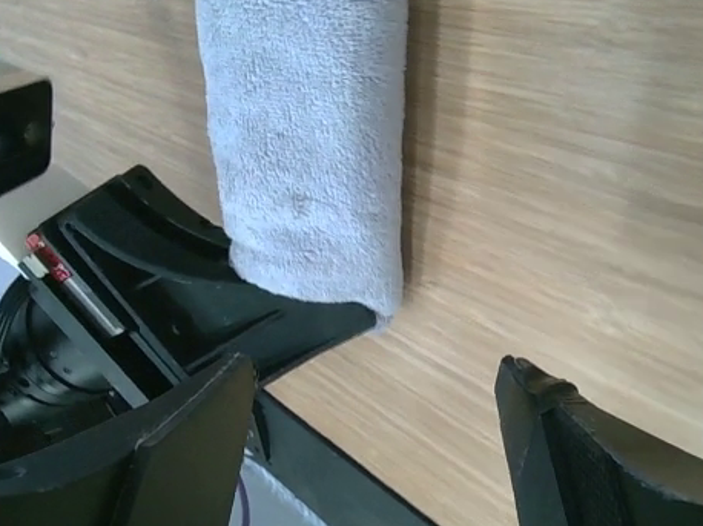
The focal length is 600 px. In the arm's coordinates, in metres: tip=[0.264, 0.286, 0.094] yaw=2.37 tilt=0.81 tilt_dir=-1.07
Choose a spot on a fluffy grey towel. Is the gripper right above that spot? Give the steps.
Fluffy grey towel: at (301, 16)
Spot straight below the gripper: (548, 247)
Gap right in the image: about -0.066 m
Gap up in the image: about 0.065 m
Image right, in the arm's axes = (cos(yaw), sin(yaw)) = (cos(2.37), sin(2.37)) = (-0.717, 0.697)
Image up, in the arm's axes = (-sin(yaw), cos(yaw)) = (-0.697, -0.717)
Move = gap right * image right + gap up * image up = -0.066 * (-0.717, 0.697) + 0.065 * (-0.697, -0.717) = (0.002, -0.093) m
Goal = tip + move = (0.264, 0.286) + (0.002, -0.093) = (0.266, 0.193) m
Length of the move = sqrt(0.002^2 + (-0.093)^2) = 0.093 m
Lined up (within 0.02 m)? 0.093 >= 0.02, so no
